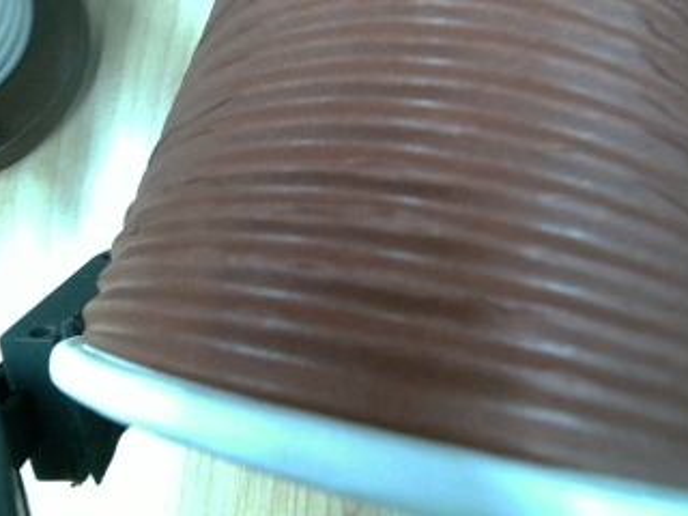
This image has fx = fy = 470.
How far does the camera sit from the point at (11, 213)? Looks like 0.150 m.
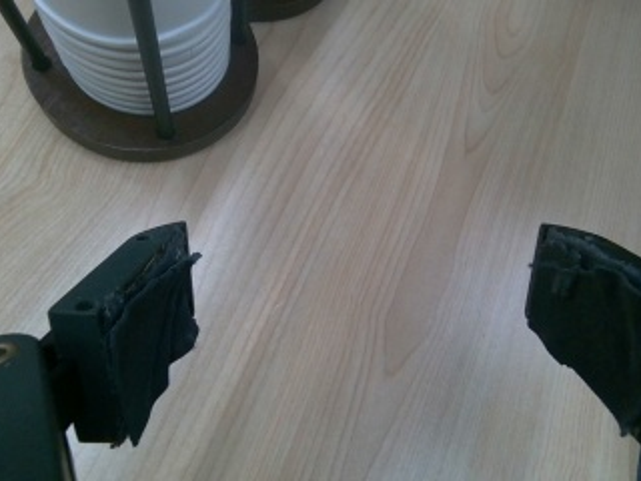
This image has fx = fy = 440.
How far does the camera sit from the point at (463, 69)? Looks like 0.258 m.
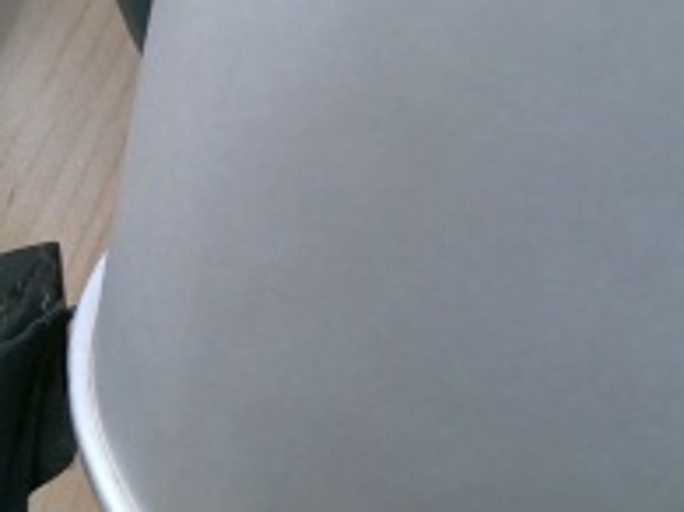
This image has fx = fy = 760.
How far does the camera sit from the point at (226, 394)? Looks like 0.060 m.
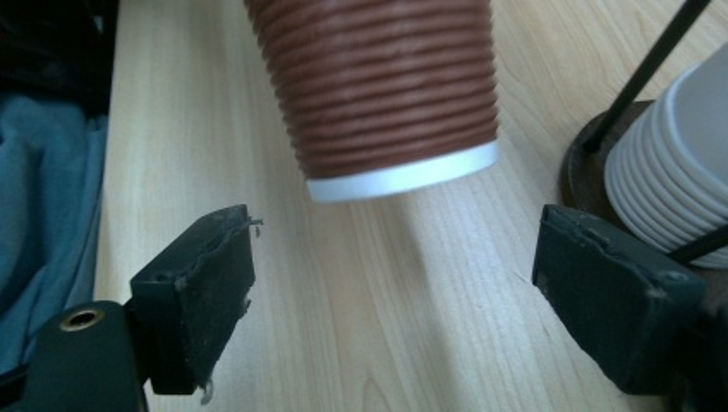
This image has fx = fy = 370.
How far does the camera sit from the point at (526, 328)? Looks like 0.164 m.
